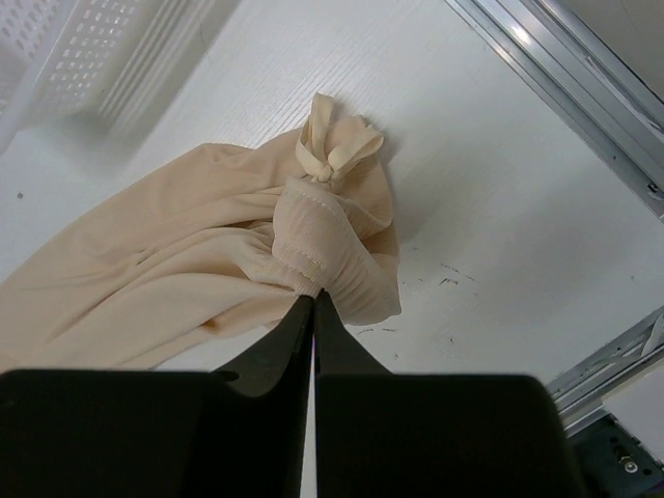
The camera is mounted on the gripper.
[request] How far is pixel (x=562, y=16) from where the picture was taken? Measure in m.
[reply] Approximately 0.294 meters.
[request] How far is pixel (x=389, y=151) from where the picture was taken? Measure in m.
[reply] Approximately 0.327 meters.
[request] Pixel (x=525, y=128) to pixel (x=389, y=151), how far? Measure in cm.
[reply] Approximately 10.3 centimeters.
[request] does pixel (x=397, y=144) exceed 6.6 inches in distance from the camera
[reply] Yes.
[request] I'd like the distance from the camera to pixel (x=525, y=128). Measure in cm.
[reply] Approximately 30.3 centimeters.
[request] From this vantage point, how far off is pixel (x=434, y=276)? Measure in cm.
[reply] Approximately 34.5 centimeters.
